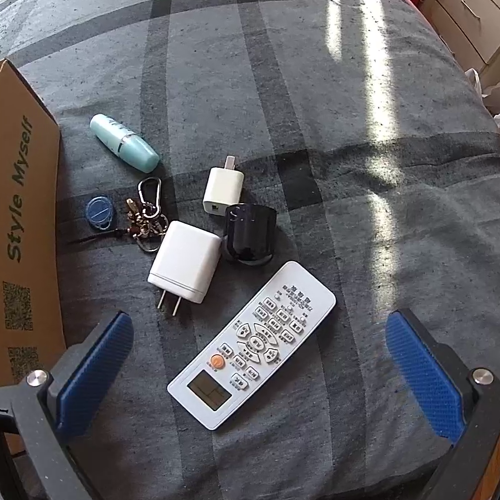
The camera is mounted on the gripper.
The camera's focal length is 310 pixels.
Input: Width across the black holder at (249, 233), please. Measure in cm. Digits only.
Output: 3.6
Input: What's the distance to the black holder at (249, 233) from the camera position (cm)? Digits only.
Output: 20.9
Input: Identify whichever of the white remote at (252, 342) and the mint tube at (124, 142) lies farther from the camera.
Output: mint tube
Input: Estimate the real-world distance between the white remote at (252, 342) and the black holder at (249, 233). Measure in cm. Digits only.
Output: 7.6
